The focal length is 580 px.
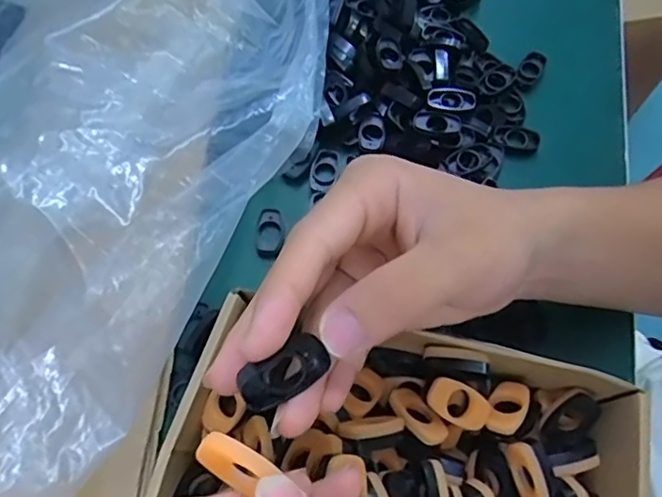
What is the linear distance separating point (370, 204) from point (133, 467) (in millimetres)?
200

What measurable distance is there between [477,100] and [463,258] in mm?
227

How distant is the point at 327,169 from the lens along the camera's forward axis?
39.6 cm

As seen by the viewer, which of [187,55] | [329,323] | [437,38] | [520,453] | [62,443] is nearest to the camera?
[329,323]

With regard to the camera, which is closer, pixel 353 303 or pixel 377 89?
pixel 353 303

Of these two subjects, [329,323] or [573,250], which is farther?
[573,250]

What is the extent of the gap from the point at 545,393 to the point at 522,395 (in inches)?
1.32

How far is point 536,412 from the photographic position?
299 millimetres

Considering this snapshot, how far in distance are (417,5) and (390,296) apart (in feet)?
1.04

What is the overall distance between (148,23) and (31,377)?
0.14 metres

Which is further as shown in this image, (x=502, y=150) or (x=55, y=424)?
(x=502, y=150)

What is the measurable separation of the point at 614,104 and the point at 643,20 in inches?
27.76

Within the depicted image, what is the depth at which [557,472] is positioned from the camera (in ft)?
0.90

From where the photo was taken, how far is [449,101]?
1.318 ft

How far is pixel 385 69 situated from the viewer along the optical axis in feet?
1.32

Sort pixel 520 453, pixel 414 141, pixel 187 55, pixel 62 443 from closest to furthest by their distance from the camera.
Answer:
pixel 62 443 → pixel 187 55 → pixel 520 453 → pixel 414 141

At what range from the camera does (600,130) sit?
407 mm

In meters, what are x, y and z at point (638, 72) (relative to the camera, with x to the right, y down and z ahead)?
(0.664, -0.378, 1.227)

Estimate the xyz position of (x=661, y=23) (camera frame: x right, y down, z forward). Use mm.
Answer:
(575, -392, 989)

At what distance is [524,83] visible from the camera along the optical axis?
42.1 centimetres

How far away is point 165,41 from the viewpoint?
0.24 metres

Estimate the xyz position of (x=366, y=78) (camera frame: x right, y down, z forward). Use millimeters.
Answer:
(25, -117, 399)

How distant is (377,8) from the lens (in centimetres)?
43.3
